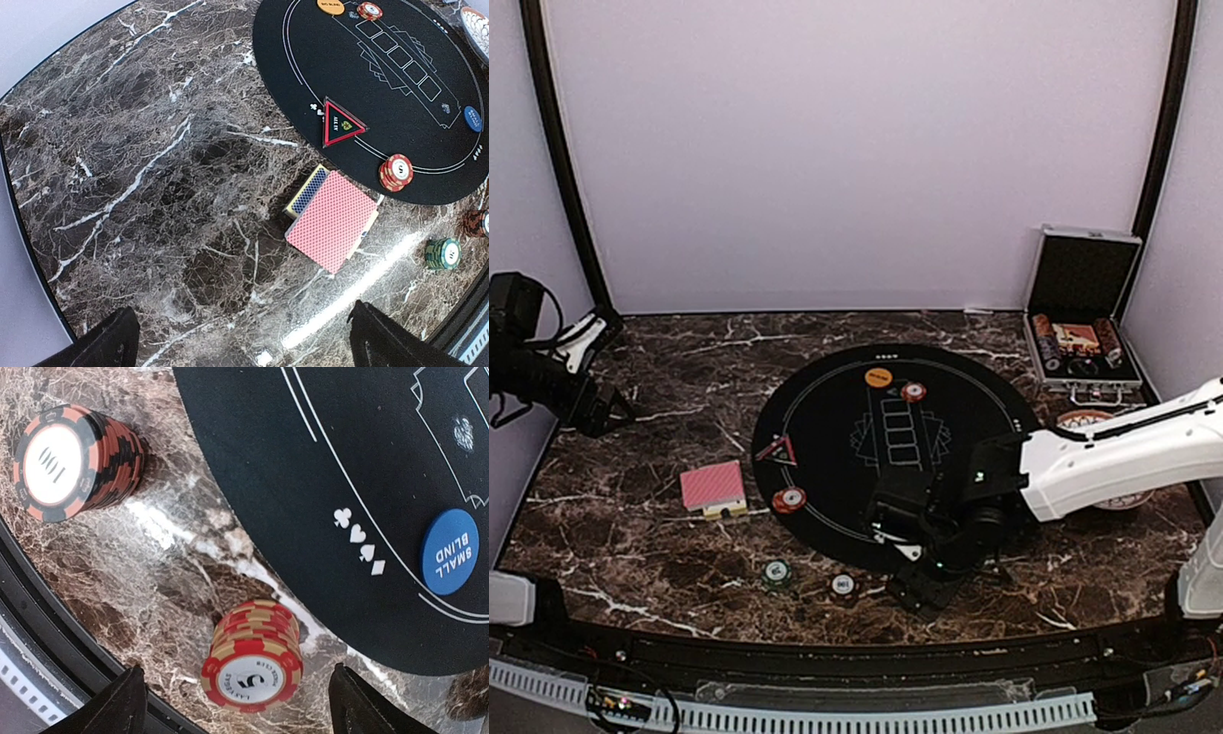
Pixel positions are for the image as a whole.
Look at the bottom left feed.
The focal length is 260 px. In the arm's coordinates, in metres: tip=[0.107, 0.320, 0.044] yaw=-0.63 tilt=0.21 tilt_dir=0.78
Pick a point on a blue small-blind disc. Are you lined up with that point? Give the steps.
Blue small-blind disc: pixel (451, 553)
Spot straight below the gripper: (238, 683)
Offset right in the image ~ 0.116 m
Offset up in the image ~ 0.044 m
Image right, in the arm's axes = (cos(yaw), sin(yaw)) = (cos(-0.63), sin(-0.63)) = (0.808, -0.589)
Image up, in the arm's axes = (-sin(yaw), cos(yaw)) = (0.589, 0.808)
Move = offset right * image right + offset up * image up = 0.116 * (0.808, -0.589) + 0.044 * (0.589, 0.808) = (0.120, -0.033) m
Goal = tip + move = (0.107, 0.320) + (0.120, -0.033) = (0.227, 0.287) m
Length of the move = sqrt(0.120**2 + (-0.033)**2) = 0.124 m
Lined up (within 0.02 m)? 0.124 >= 0.02, so no
